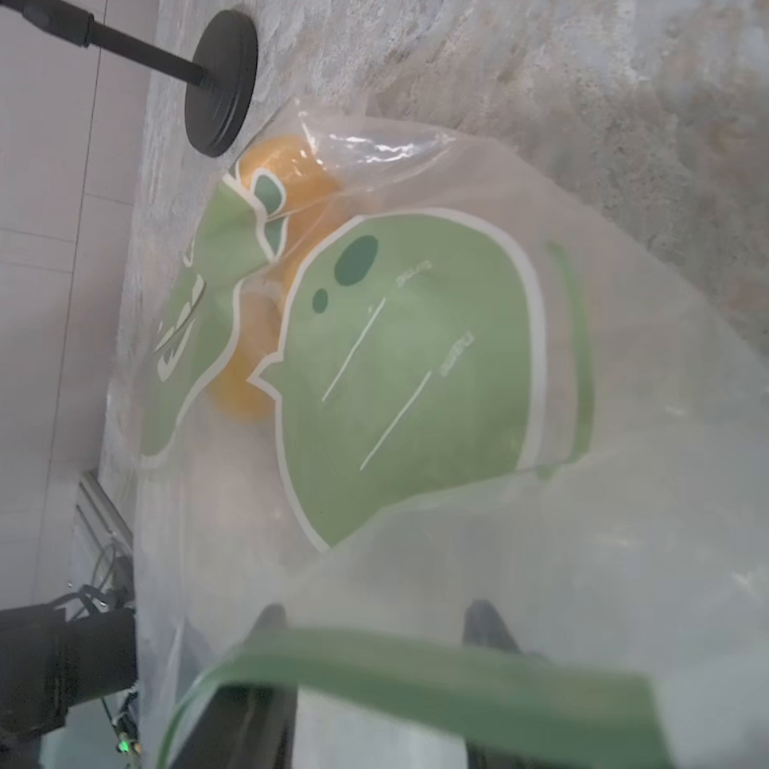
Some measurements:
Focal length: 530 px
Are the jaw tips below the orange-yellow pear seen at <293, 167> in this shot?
Yes.
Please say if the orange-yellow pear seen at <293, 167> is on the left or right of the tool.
Left.
